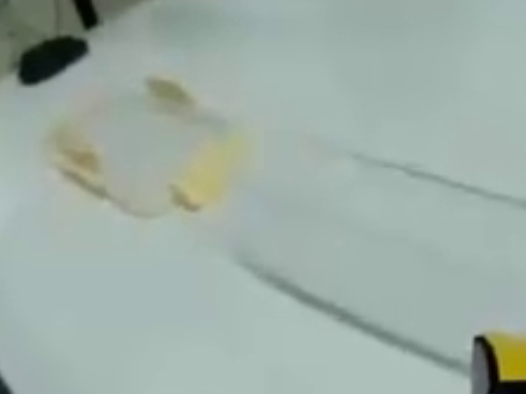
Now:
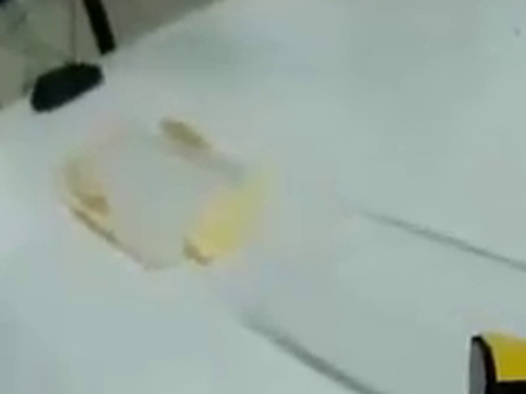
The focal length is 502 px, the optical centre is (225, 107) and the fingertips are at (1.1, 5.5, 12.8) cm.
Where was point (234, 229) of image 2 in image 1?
[223, 178]
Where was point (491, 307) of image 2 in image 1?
[488, 243]
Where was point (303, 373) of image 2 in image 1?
[296, 311]
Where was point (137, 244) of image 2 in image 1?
[127, 197]
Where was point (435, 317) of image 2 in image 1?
[429, 253]
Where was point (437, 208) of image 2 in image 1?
[426, 151]
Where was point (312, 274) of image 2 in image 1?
[302, 215]
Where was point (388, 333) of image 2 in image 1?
[382, 269]
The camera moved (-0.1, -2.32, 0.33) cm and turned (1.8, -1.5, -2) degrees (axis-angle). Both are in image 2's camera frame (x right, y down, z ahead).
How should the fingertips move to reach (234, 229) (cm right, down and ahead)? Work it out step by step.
Same point in image 1: (223, 178)
Lens distortion: too large to triangulate
Depth by eye ≈ 32.4 cm
Right of the camera ≈ 0.6 cm
Down from the camera ≈ 8.1 cm
Offset = (right, down, depth) - fingertips = (0.6, 8.1, 32.4) - (1.1, 5.5, 12.8) = (-0.5, 2.6, 19.6) cm
Between the fingers? no
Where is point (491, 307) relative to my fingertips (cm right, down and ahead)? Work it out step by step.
Same point in image 1: (488, 243)
Lens distortion: too large to triangulate
Depth by eye ≈ 21.8 cm
Right of the camera ≈ 13.8 cm
Down from the camera ≈ 10.4 cm
Offset = (right, down, depth) - fingertips = (13.8, 10.4, 21.8) - (1.1, 5.5, 12.8) = (12.7, 4.9, 9.0) cm
Between the fingers? no
